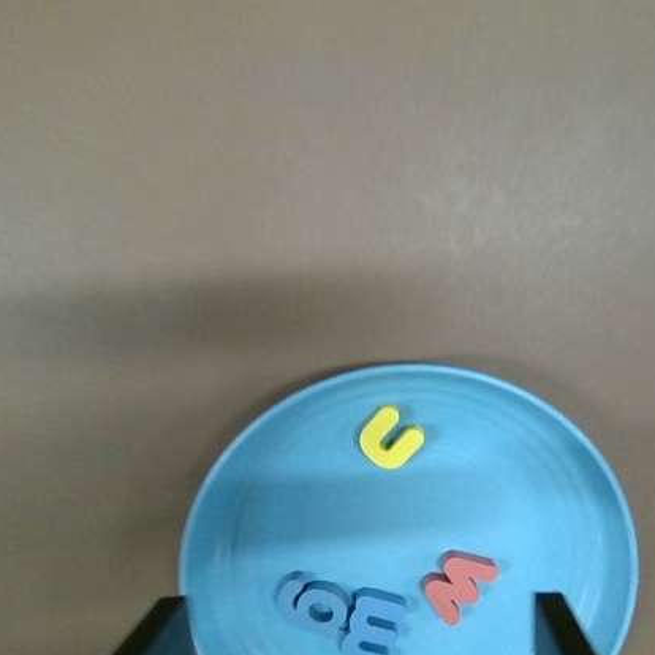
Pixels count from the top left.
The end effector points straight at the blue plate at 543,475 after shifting 7.3 centimetres right and 0.7 centimetres up.
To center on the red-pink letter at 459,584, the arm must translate right.
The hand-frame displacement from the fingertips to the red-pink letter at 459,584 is 3.7 centimetres right, 4.5 centimetres down and 10.8 centimetres forward.
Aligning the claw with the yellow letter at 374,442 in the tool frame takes 0.1 centimetres left and 2.3 centimetres up.
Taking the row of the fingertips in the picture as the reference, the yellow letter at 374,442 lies above it.
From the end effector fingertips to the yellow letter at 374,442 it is 10.2 centimetres.
